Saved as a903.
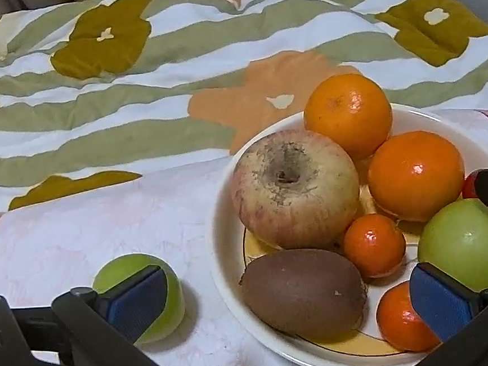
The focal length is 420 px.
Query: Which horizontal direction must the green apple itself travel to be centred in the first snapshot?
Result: left
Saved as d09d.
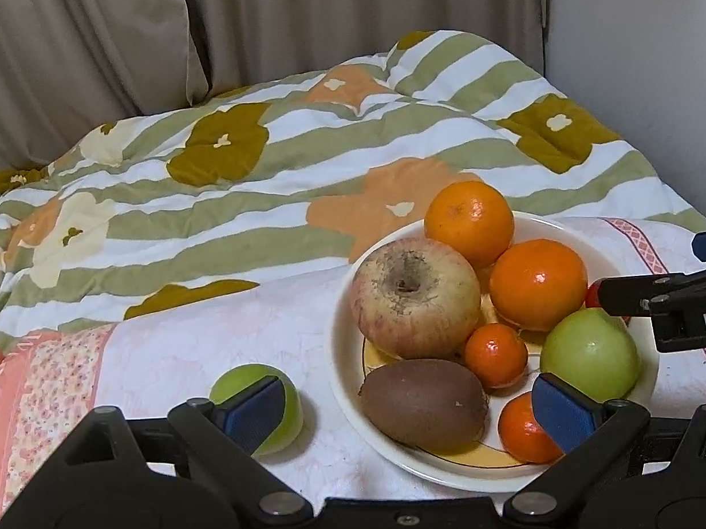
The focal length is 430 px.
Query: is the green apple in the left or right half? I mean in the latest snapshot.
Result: right
